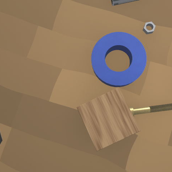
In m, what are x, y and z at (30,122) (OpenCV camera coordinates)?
(-0.071, 0.046, 0.227)

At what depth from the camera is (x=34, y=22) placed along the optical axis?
0.790ft

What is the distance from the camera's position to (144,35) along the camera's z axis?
0.225 m

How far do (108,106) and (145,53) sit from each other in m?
0.080

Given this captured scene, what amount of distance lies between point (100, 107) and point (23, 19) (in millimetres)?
165

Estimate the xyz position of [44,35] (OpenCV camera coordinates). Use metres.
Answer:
(-0.056, -0.067, 0.237)

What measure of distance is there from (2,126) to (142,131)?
0.177m

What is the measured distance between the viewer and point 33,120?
227 mm

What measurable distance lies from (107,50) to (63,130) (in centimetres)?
11.2

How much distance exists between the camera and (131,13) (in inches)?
9.03

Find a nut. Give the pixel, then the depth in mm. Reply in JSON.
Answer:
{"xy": [151, 25], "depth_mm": 222}

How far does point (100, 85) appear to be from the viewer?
224 millimetres

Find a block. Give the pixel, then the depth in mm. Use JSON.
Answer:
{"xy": [108, 119], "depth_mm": 172}

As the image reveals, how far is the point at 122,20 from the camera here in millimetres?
230

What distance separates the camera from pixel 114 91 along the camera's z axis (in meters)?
0.175

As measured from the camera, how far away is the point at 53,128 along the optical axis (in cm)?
22.4

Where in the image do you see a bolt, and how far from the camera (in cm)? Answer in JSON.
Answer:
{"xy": [152, 109], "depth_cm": 20.5}
